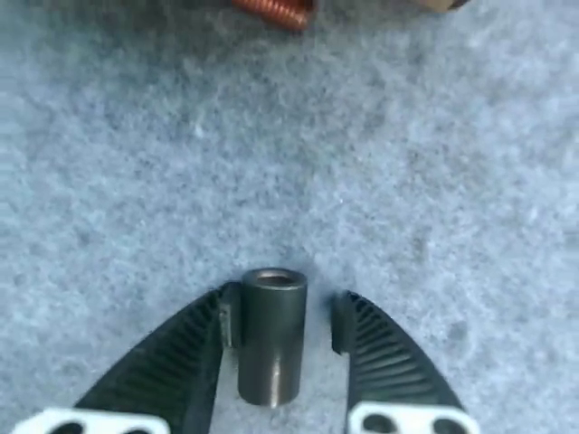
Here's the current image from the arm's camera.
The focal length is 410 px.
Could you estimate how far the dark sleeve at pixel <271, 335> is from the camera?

The dark sleeve at pixel <271, 335> sits about 4.2 in away.

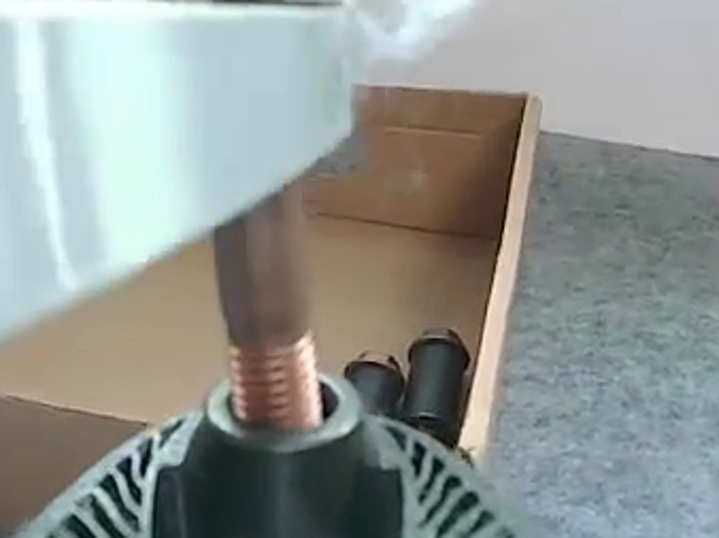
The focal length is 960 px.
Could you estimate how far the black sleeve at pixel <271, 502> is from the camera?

The black sleeve at pixel <271, 502> sits about 4.2 in away.

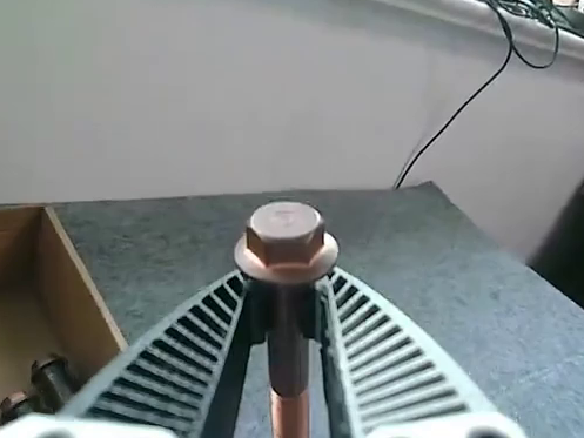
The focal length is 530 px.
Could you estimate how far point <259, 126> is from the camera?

Point <259, 126> sits about 19.9 in away.

